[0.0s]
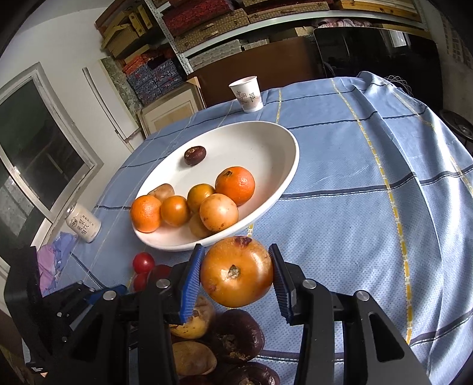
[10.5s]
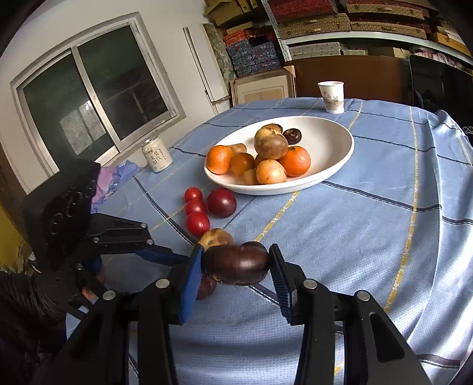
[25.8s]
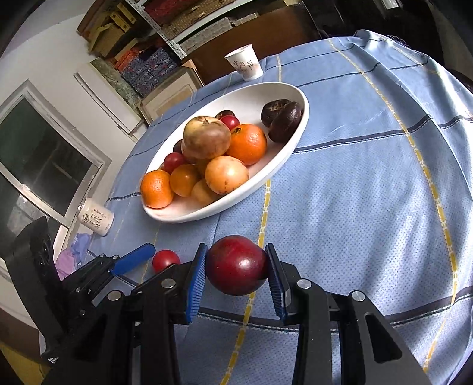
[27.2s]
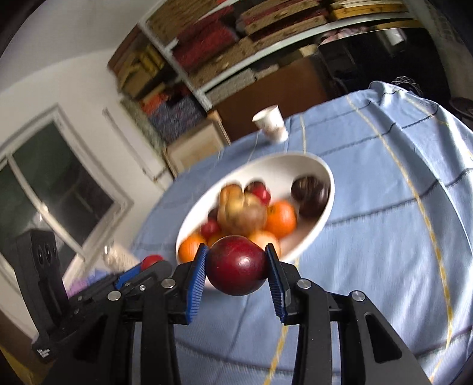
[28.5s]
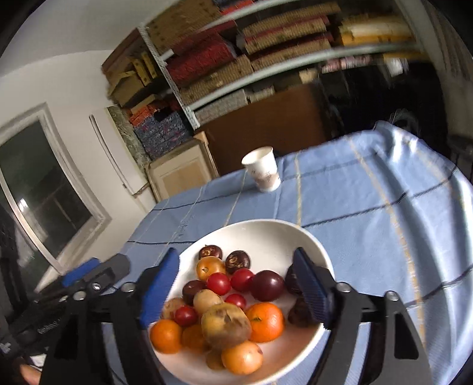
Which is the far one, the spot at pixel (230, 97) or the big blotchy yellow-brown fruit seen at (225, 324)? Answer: Between the big blotchy yellow-brown fruit seen at (225, 324) and the spot at pixel (230, 97), the one that lies farther from the camera is the spot at pixel (230, 97).
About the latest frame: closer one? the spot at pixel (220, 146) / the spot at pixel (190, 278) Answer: Between the spot at pixel (190, 278) and the spot at pixel (220, 146), the nearer to the camera turns out to be the spot at pixel (190, 278).
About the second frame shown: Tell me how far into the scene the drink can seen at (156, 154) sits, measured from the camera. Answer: From where the picture was taken, the drink can seen at (156, 154) is about 17.8 inches away.
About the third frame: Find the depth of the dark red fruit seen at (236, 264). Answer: The dark red fruit seen at (236, 264) has a depth from the camera of 3.9 inches.
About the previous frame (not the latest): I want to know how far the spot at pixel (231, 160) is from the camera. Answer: In camera coordinates, the spot at pixel (231, 160) has a depth of 22.3 inches.
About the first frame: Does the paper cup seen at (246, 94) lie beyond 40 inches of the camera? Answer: No.
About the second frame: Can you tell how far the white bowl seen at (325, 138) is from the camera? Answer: In camera coordinates, the white bowl seen at (325, 138) has a depth of 12.2 inches.
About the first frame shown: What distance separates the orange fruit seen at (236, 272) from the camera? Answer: Seen from the camera, the orange fruit seen at (236, 272) lies at a depth of 3.8 inches.
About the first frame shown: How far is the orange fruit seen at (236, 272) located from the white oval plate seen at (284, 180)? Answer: Going straight from the orange fruit seen at (236, 272) to the white oval plate seen at (284, 180) covers 4.2 inches.
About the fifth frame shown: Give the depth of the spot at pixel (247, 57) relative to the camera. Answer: The z-distance from the camera to the spot at pixel (247, 57) is 38.5 inches.
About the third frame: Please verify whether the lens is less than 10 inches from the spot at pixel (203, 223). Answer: Yes.
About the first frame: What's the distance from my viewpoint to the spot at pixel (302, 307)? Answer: The camera's distance to the spot at pixel (302, 307) comes out to 2.5 inches.
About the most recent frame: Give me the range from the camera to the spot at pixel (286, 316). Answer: As far as I can tell, the spot at pixel (286, 316) is 6.6 inches from the camera.
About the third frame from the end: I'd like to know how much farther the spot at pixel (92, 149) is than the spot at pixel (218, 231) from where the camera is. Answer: Seen from the camera, the spot at pixel (92, 149) lies further off than the spot at pixel (218, 231) by about 36.4 inches.
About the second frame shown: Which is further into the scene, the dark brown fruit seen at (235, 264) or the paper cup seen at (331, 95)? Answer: Ranking the dark brown fruit seen at (235, 264) and the paper cup seen at (331, 95) by depth, the farther comes out as the paper cup.
